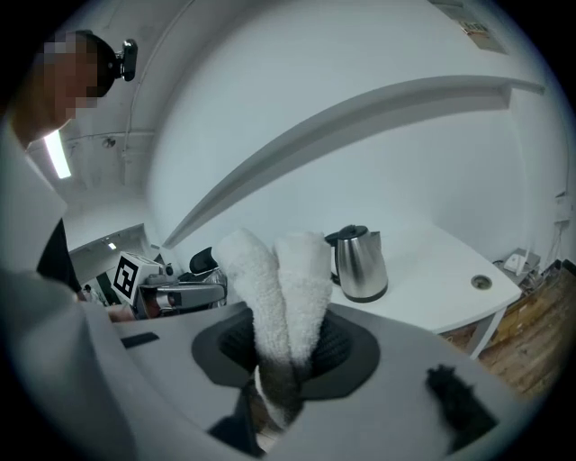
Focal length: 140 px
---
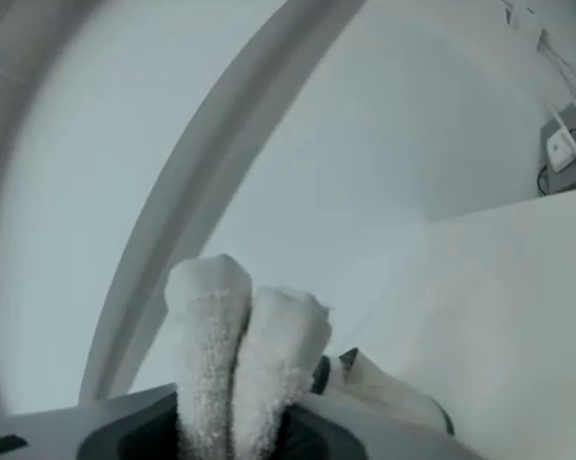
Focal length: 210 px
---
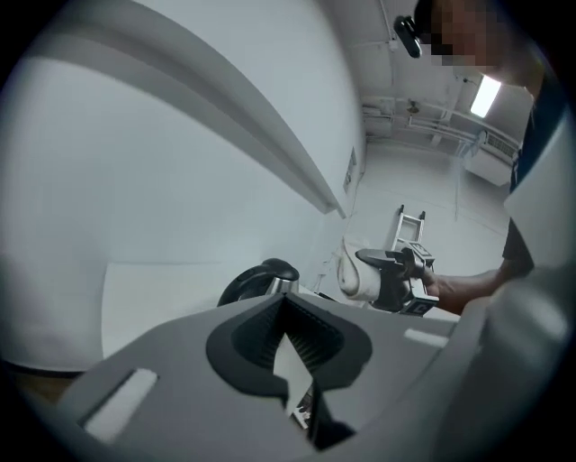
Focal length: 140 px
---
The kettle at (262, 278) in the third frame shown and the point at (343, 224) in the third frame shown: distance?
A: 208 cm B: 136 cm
A
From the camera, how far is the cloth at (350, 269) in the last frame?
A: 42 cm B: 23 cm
B
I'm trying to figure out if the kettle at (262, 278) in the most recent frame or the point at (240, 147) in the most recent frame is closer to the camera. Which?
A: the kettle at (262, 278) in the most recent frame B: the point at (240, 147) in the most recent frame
A
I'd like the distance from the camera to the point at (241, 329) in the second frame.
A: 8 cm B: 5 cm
A
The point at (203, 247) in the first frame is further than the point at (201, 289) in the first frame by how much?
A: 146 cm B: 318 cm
A
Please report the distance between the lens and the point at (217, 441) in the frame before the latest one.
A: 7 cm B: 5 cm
B
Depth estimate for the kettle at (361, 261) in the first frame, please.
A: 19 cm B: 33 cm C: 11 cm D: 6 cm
B
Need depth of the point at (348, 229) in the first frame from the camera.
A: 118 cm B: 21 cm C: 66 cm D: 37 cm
D
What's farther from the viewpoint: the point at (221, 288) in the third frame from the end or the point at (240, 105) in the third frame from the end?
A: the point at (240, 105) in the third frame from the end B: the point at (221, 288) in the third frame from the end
A
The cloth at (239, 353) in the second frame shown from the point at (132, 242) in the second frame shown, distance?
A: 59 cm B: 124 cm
A
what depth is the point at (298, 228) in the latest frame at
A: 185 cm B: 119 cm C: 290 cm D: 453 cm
B
